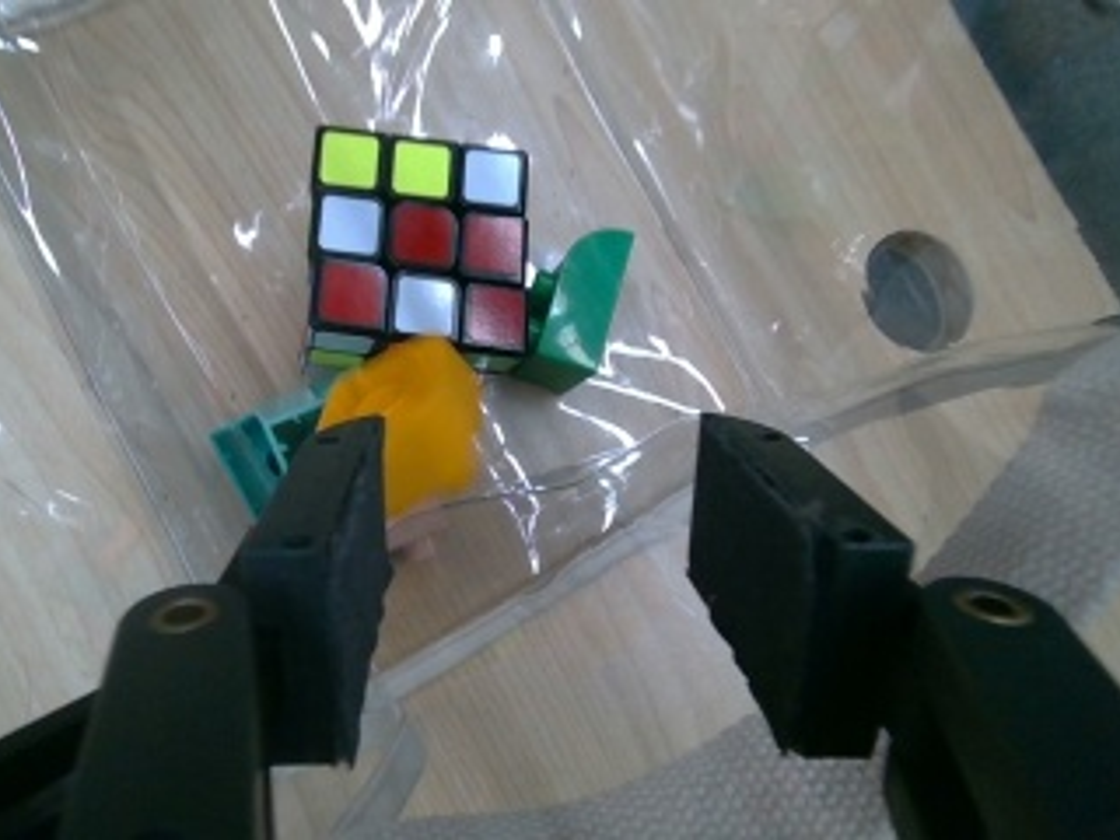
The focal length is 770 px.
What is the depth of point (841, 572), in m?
0.069
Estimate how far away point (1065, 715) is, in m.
0.053
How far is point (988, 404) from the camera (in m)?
0.292
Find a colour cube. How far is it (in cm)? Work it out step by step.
Pixel: (421, 201)
Endpoints: (309, 246), (526, 251)
Size in pixels = sqrt((526 - 309)^2 + (251 - 246)^2) = 217 px
Real size: about 5.5 cm
Distance = focal length * real size / size in pixels = 770 * 5.5 / 217 = 19.5 cm
